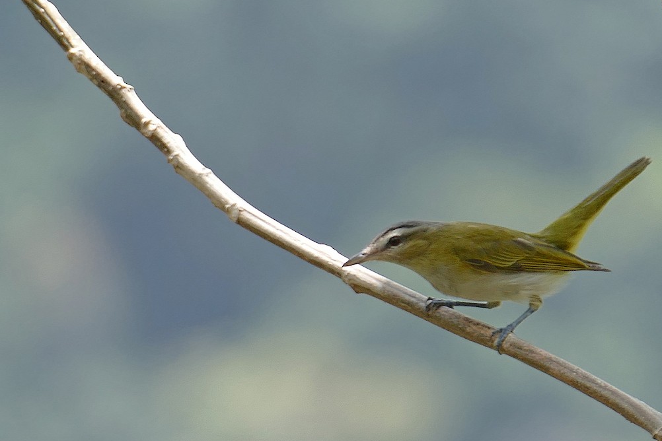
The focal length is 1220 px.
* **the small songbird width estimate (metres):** 0.050
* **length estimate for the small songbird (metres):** 0.127
